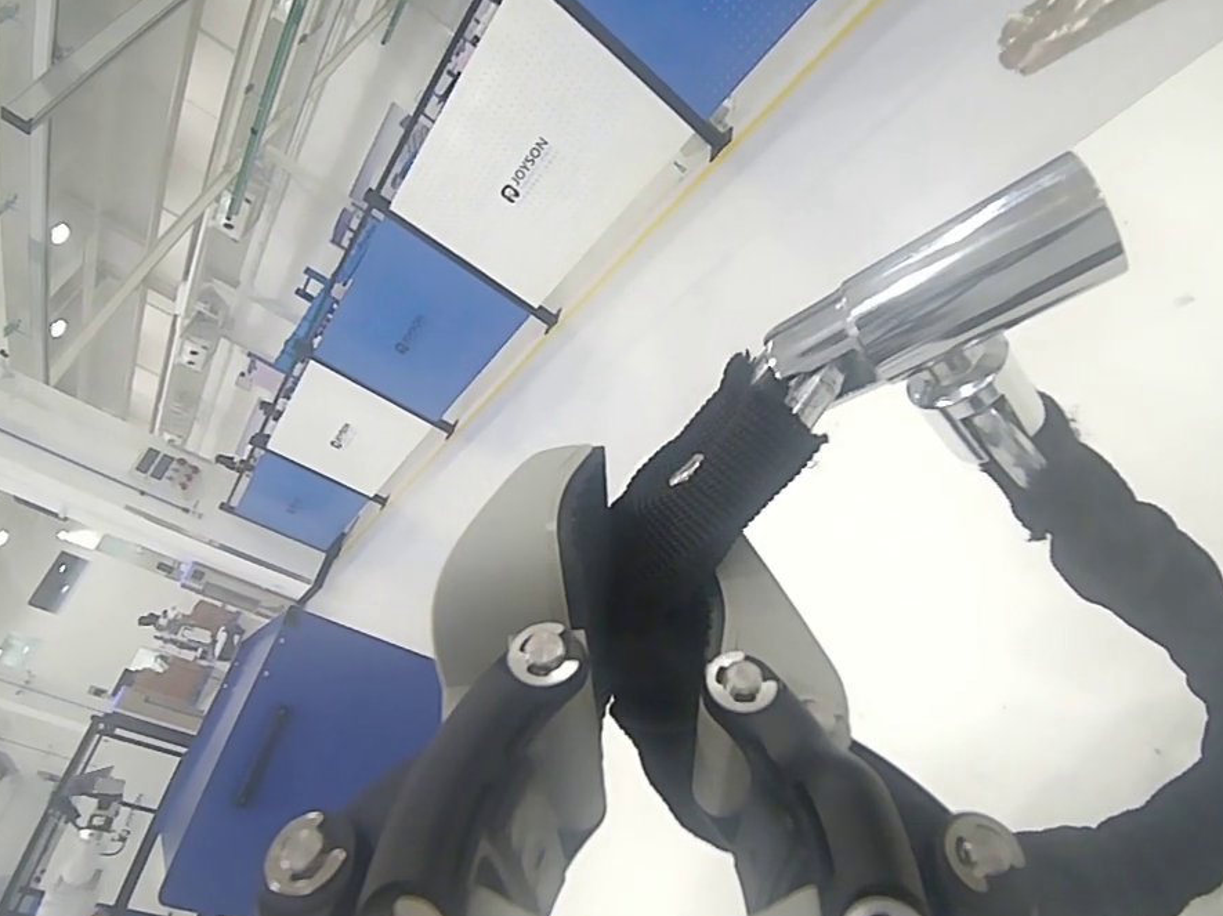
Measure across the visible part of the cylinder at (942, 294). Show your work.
Physical size ≈ 1.6 cm
Edge pixels: (912, 242), (970, 343)
Size in pixels = sqrt((970 - 912)^2 + (343 - 242)^2) = 116 px
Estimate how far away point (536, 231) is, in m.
3.57
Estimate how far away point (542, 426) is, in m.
3.32
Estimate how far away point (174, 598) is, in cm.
579.8
